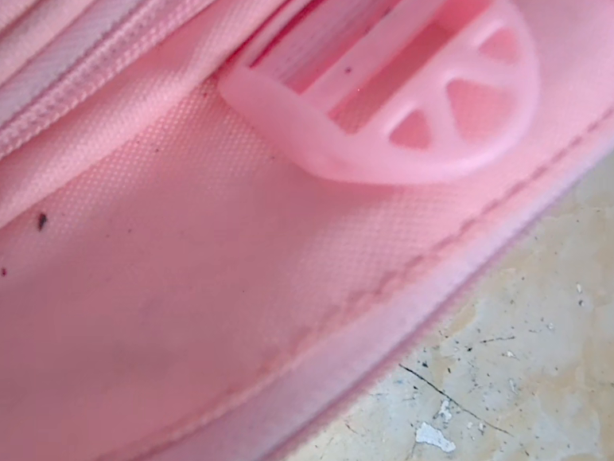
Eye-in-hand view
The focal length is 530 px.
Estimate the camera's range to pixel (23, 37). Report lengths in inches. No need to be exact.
Around 3 inches.
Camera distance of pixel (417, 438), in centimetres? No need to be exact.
Around 25 centimetres.
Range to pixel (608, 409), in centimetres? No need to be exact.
Around 30 centimetres.
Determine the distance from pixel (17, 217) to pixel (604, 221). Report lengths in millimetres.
Around 279 millimetres.
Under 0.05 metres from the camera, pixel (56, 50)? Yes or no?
No.
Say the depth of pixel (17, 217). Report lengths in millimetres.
Around 80 millimetres.
